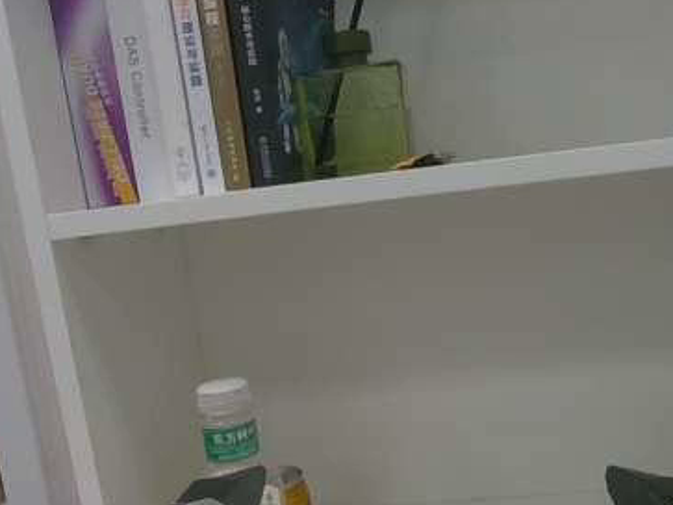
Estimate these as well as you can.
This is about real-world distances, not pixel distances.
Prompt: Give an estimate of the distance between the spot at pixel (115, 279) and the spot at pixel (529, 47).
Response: About 430 mm

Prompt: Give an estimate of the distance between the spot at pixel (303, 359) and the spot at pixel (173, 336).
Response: About 135 mm

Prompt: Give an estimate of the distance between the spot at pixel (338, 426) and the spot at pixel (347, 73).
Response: About 366 mm

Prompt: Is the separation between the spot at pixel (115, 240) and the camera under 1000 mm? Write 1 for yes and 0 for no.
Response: 1

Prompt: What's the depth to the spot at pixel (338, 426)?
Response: About 765 mm

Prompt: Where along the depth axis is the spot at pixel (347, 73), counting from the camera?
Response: About 603 mm

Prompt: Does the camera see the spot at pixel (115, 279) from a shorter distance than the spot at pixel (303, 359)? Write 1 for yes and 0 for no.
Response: 1

